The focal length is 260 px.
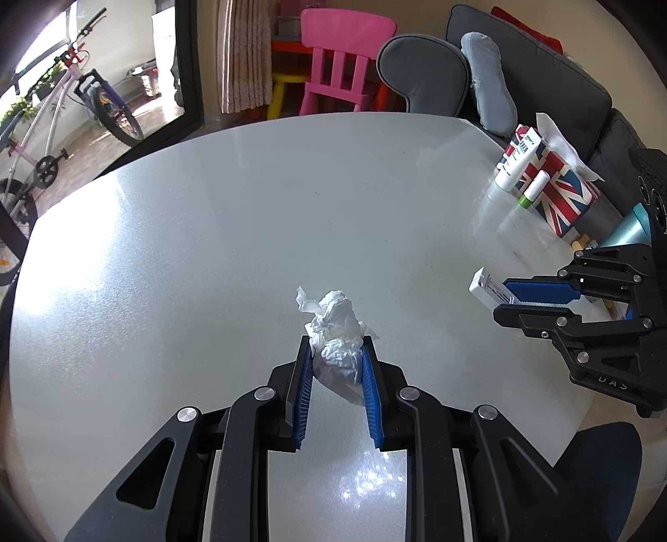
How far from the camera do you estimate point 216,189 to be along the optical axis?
9.03 inches

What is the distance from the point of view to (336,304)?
10.9 cm

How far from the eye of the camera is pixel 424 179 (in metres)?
0.281

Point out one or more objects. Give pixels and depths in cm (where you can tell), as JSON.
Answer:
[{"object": "union-flag box", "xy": [559, 196]}, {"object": "crumpled white tissue", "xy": [337, 334], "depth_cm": 10.8}, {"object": "pink chair", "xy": [342, 63], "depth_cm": 71.2}, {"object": "grey table", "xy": [250, 217], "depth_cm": 21.5}]

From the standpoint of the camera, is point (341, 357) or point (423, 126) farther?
point (423, 126)

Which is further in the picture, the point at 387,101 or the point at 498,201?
the point at 387,101

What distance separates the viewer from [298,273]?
193 millimetres

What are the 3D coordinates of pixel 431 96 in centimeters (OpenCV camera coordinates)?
(23.0, -45.4, 47.0)

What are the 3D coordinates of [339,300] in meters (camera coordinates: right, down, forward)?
(0.001, 0.008, 0.111)

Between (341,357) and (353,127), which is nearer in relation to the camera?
(341,357)

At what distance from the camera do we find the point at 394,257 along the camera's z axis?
0.700 feet

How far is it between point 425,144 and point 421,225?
0.188 metres

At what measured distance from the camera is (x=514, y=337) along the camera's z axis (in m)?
0.190

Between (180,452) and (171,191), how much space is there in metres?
0.264

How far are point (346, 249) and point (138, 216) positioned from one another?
0.715 feet

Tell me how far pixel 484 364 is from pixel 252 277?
195 millimetres

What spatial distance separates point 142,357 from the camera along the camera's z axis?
14.1cm

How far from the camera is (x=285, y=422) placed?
70 millimetres
